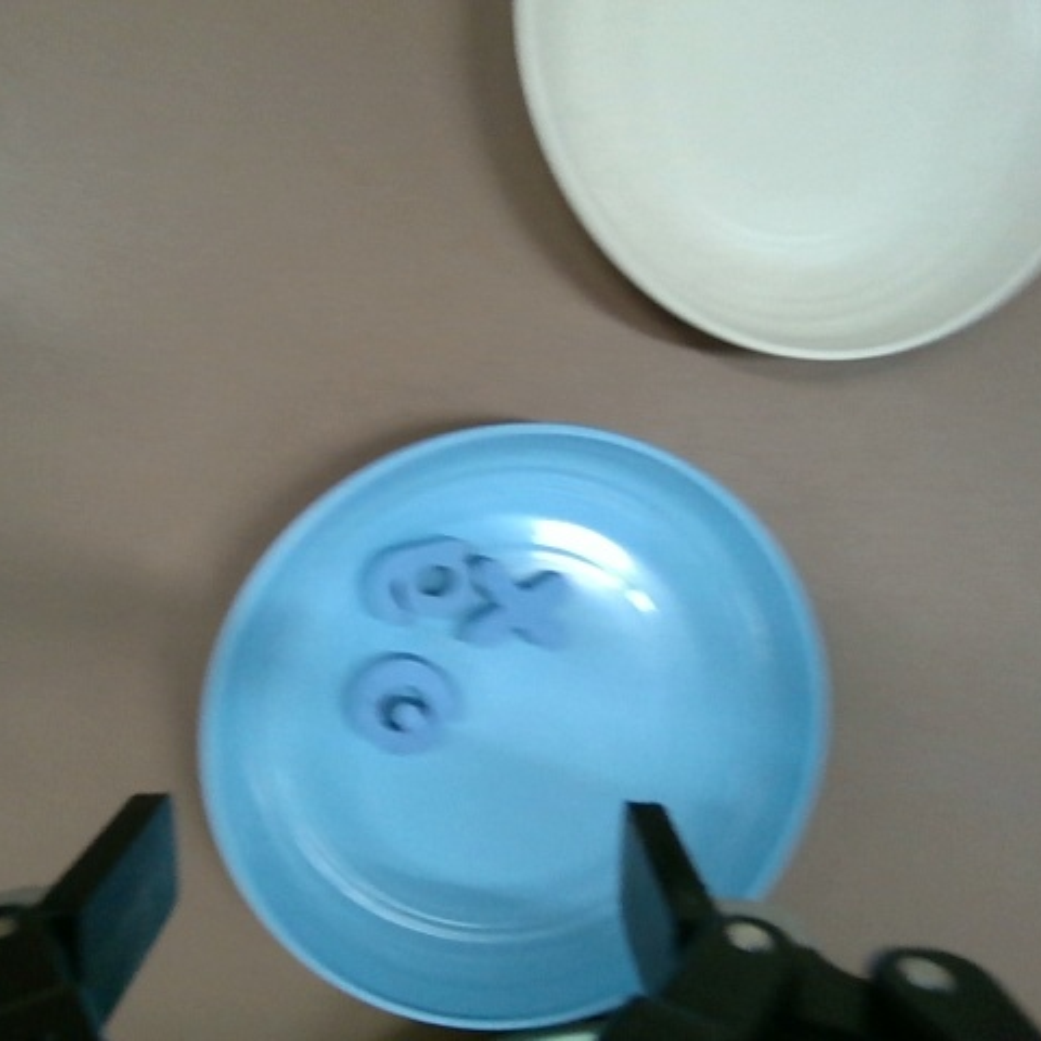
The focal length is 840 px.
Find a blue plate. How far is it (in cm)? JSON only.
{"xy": [619, 736], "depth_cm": 28.8}
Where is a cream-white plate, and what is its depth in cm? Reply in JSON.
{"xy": [833, 150], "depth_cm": 27.3}
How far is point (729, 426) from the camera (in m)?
0.29
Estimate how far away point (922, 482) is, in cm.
29.9
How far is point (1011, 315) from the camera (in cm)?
29.5
